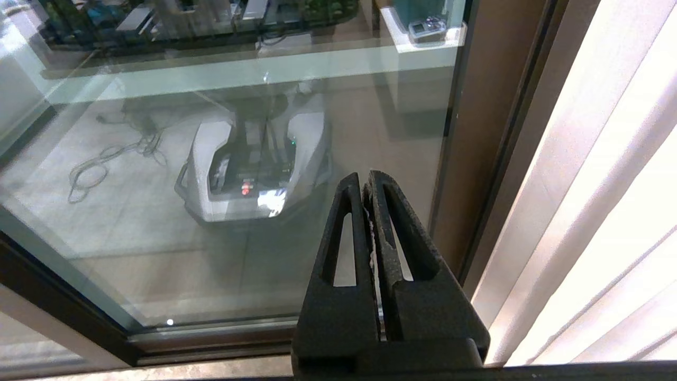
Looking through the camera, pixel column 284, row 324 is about 1058 millimeters away.
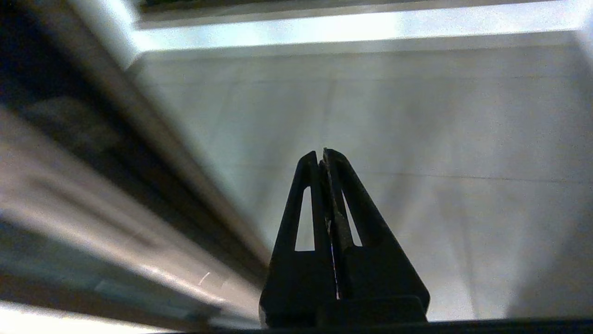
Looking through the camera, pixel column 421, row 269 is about 992 millimeters away.
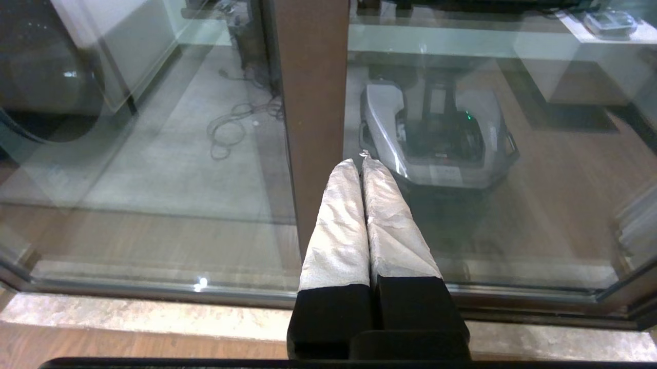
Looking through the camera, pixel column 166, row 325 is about 709 millimeters away.
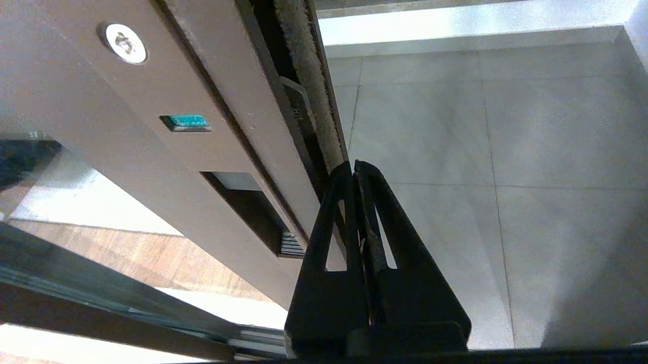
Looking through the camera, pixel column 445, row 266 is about 1046 millimeters away.
